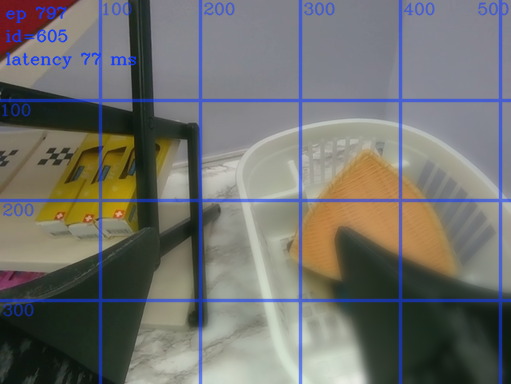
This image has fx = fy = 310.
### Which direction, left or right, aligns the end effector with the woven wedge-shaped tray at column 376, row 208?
right

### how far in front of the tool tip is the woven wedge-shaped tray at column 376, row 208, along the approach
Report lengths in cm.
23.1 cm

